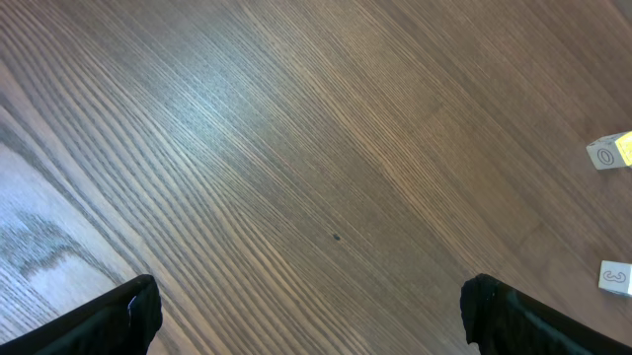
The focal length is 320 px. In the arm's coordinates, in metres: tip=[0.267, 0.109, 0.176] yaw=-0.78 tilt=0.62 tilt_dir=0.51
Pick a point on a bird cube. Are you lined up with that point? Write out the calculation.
Bird cube: at (608, 149)
Spot straight below the gripper: (272, 245)
Error right in the picture: about 0.357 m
Error up in the picture: about 0.103 m
Picture right, in the arm's axes = (cos(yaw), sin(yaw)) = (cos(-0.78), sin(-0.78)) = (0.711, -0.703)
Picture up, in the arm's axes = (-sin(yaw), cos(yaw)) = (0.703, 0.711)
Move = error right * picture right + error up * picture up = 0.357 * (0.711, -0.703) + 0.103 * (0.703, 0.711) = (0.326, -0.178) m
Target = tip + move = (0.267, 0.109) + (0.326, -0.178) = (0.593, -0.069) m
Length of the move = sqrt(0.326^2 + (-0.178)^2) = 0.371 m
Lined up (within 0.02 m)? 0.371 >= 0.02, so no
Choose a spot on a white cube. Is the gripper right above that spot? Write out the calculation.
White cube: at (615, 272)
Spot straight below the gripper: (272, 245)
Error right in the picture: about 0.358 m
Error up in the picture: about -0.029 m
Picture right, in the arm's axes = (cos(yaw), sin(yaw)) = (cos(-0.78), sin(-0.78)) = (0.711, -0.703)
Picture up, in the arm's axes = (-sin(yaw), cos(yaw)) = (0.703, 0.711)
Move = error right * picture right + error up * picture up = 0.358 * (0.711, -0.703) + (-0.029) * (0.703, 0.711) = (0.234, -0.272) m
Target = tip + move = (0.267, 0.109) + (0.234, -0.272) = (0.501, -0.163) m
Length of the move = sqrt(0.234^2 + (-0.272)^2) = 0.359 m
Lined up (within 0.02 m)? 0.359 >= 0.02, so no
